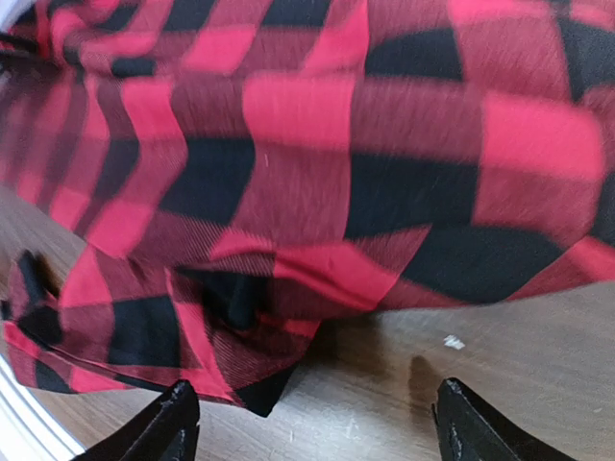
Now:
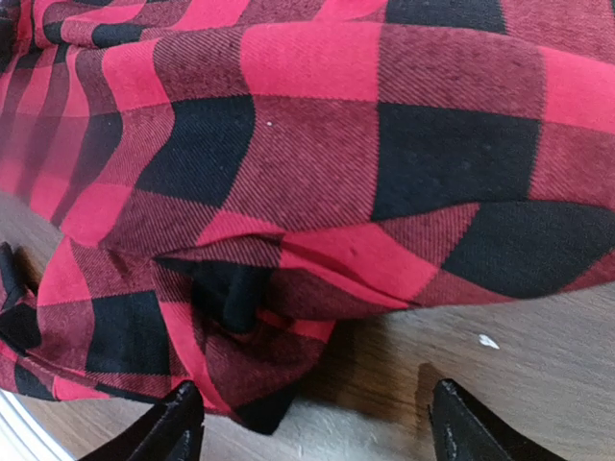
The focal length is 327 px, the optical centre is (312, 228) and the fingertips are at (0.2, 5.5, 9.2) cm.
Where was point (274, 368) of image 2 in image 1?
[269, 358]
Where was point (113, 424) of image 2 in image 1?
[125, 413]
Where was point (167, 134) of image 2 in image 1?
[182, 164]
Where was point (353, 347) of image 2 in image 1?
[336, 344]
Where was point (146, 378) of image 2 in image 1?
[159, 370]
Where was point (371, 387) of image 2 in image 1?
[352, 379]
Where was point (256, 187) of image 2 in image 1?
[256, 212]
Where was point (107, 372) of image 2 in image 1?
[125, 364]
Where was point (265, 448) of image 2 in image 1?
[261, 433]
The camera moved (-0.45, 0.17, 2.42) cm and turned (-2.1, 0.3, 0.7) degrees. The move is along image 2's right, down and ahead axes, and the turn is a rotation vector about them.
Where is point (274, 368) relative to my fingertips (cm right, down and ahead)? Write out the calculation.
In image 1: (269, 358)
Lens distortion: small
Without the rotation = (269, 358) rotated by (2.1, -0.3, -0.7) degrees = (269, 345)
Disparity in y = 345 - 368 = -23 px
Pixels from centre = 345 - 228 = 117 px
Depth = (focal length × move down - pixels from centre × move ahead) / disparity = (327 × 0.17 - 117 × 2.42) / (-23) = (55.59 - 283.14) / (-23) = -227.55 / (-23) = 9.9 cm
Right of the camera ≈ -1.2 cm
Down from the camera ≈ 4.5 cm
Offset = (right, down, depth) - fingertips = (-1.2, 4.5, 9.9) - (0.2, 5.5, 9.2) = (-1.4, -1.0, 0.7) cm
Between the fingers? maybe
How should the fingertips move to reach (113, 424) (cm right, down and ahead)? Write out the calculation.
In image 1: (125, 413)
Lens distortion: too large to triangulate
Depth ≈ 13.4 cm
Right of the camera ≈ -11.0 cm
Down from the camera ≈ 10.8 cm
Offset = (right, down, depth) - fingertips = (-11.0, 10.8, 13.4) - (0.2, 5.5, 9.2) = (-11.2, 5.3, 4.2) cm
Between the fingers? no
